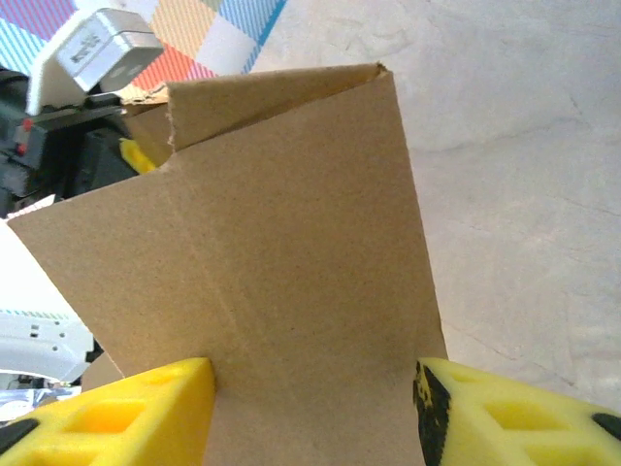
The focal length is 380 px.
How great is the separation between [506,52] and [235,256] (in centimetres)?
35.3

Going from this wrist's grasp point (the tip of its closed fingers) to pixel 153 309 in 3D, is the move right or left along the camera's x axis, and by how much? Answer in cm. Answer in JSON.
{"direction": "left", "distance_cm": 3.7}

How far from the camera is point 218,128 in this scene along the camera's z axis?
0.247 ft

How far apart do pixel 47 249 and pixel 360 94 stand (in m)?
0.075

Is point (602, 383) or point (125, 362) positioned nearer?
point (125, 362)

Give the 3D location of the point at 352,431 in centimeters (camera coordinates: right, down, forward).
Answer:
(1.3, 5.5, 10.5)

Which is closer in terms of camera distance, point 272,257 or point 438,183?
point 272,257

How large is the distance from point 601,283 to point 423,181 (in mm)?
163

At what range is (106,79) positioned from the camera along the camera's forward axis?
211 mm

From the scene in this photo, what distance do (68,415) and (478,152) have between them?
0.338 m

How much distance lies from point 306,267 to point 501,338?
0.809 ft

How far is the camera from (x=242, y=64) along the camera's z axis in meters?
0.712

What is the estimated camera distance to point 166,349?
0.302ft

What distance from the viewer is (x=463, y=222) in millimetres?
321

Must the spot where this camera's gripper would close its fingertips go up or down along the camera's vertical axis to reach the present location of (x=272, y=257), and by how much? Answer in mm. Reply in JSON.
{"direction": "up", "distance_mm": 30}

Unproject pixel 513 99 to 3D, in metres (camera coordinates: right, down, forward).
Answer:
(0.174, -0.113, 0.316)

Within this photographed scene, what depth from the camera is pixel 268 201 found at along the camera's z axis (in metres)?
0.082

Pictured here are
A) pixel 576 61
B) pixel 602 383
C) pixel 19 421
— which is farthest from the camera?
pixel 576 61

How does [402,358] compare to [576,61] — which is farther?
[576,61]

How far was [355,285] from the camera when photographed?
0.306 ft

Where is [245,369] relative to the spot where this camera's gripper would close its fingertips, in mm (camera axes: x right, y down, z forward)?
(-17, -2, 1)

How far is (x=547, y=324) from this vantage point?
259 mm

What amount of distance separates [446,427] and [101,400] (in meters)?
0.066

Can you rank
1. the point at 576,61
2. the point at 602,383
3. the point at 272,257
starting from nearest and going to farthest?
the point at 272,257 → the point at 602,383 → the point at 576,61

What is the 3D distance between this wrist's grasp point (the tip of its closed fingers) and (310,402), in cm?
1.1

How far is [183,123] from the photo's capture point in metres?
0.073

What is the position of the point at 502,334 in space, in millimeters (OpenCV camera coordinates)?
(144, 73, 278)
